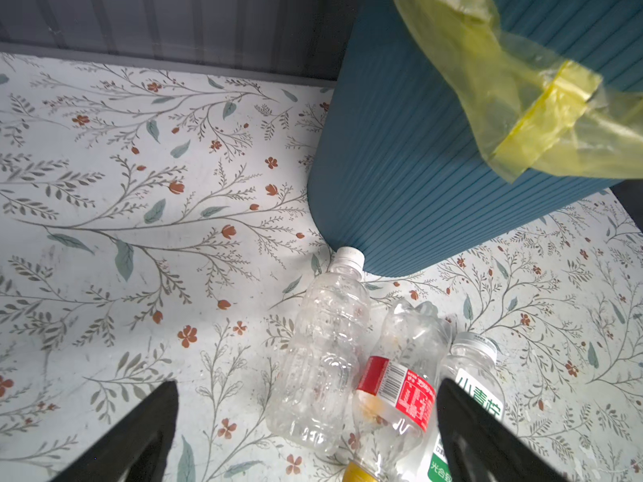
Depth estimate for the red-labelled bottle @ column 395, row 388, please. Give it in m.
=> Close to 0.224 m.
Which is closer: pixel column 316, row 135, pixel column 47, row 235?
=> Pixel column 47, row 235 is closer.
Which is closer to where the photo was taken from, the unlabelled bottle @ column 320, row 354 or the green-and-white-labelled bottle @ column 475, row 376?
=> The nearer one is the unlabelled bottle.
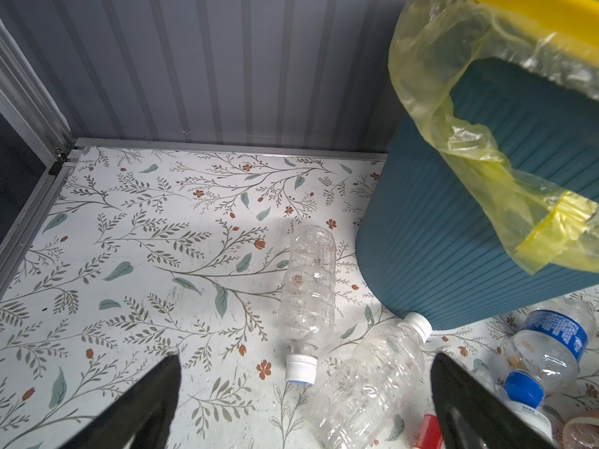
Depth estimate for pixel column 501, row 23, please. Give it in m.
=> Close to 0.102 m.
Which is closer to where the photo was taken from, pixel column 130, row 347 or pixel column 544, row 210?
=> The nearer one is pixel column 544, row 210.
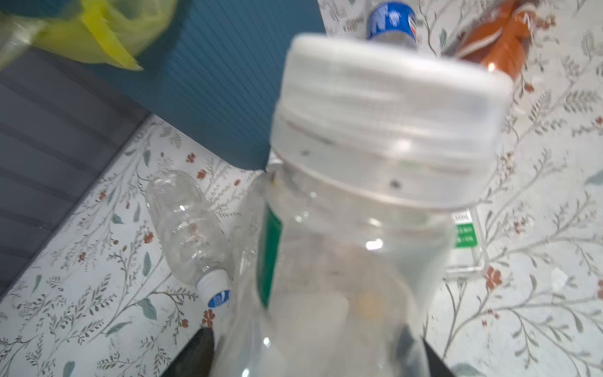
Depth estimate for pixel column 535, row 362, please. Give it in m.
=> Close to 0.212 m.
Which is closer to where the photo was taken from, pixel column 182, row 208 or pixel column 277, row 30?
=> The nearer one is pixel column 277, row 30.
